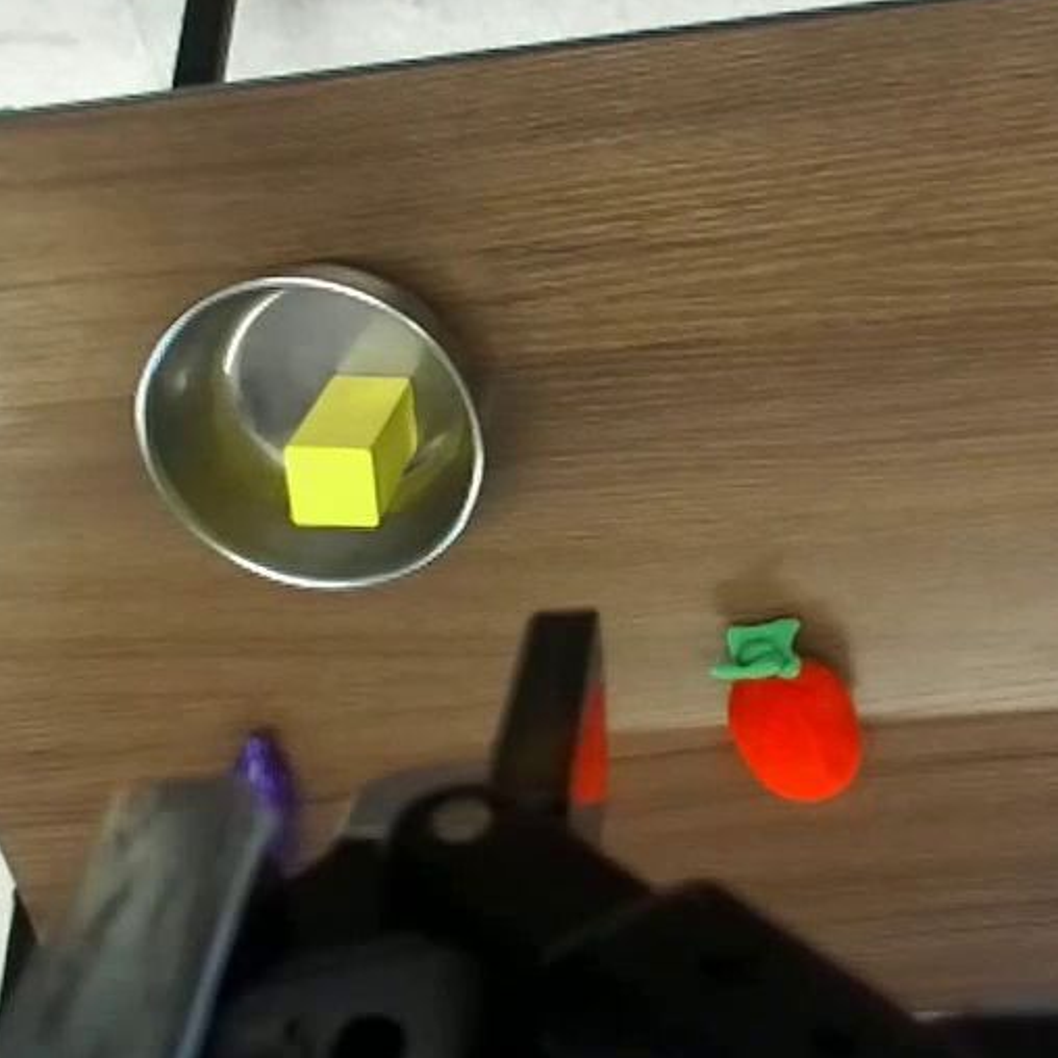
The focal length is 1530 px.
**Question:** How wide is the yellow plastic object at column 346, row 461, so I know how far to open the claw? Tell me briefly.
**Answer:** Around 47 mm, I'd say.

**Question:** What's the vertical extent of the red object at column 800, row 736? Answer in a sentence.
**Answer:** It stands 52 mm high.

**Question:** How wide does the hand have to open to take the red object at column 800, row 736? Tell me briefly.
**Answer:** Approximately 47 mm.

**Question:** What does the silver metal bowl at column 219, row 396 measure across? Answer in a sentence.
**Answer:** I'd say 116 mm.

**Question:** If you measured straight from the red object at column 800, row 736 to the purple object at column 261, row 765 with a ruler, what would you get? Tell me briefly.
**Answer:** Estimated: 238 mm.

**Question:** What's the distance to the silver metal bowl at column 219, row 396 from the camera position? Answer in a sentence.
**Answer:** The depth is 566 mm.

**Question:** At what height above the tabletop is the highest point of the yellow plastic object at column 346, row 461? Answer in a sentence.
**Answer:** Its top is 57 mm up.

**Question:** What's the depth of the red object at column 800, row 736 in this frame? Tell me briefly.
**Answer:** About 581 mm.

